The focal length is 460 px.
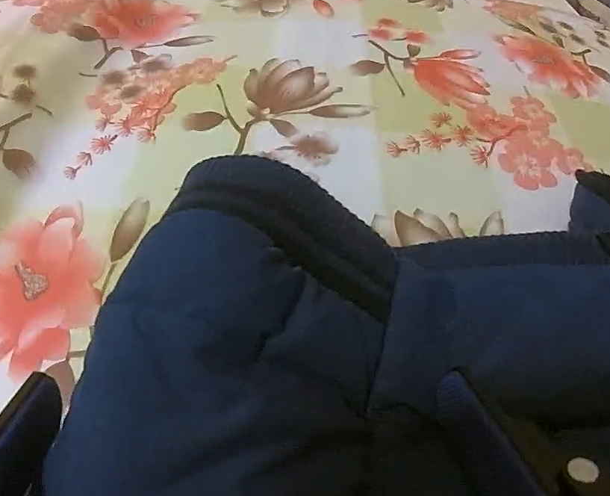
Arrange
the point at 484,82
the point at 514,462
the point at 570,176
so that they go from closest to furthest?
the point at 514,462 < the point at 570,176 < the point at 484,82

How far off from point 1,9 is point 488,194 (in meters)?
0.32

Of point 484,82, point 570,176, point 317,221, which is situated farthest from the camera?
point 484,82

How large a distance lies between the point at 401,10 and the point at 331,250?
0.858ft

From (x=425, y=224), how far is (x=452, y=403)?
101 mm

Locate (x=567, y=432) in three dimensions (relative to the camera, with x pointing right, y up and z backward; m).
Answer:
(0.070, -0.048, -0.100)

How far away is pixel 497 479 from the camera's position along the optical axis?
7.8cm

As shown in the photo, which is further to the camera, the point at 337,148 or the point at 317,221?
the point at 337,148

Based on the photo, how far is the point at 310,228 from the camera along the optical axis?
11.5 centimetres

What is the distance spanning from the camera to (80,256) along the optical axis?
17.5 centimetres

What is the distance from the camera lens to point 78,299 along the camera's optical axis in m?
0.16

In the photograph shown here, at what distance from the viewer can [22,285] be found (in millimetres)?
166

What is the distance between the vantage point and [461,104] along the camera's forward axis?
236mm

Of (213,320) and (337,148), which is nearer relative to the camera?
(213,320)

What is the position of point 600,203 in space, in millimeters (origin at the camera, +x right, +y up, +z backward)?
(111, 16, -146)

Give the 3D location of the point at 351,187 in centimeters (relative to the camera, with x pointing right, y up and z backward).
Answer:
(2.0, 2.6, -19.8)

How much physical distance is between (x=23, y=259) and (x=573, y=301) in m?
0.21

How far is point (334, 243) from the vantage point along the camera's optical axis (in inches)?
4.62

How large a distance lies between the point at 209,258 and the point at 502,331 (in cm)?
7.5

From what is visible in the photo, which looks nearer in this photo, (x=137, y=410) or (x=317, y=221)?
(x=137, y=410)

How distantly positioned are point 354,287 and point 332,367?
0.02m

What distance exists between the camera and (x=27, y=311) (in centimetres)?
15.9

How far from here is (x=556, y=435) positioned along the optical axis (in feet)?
0.33
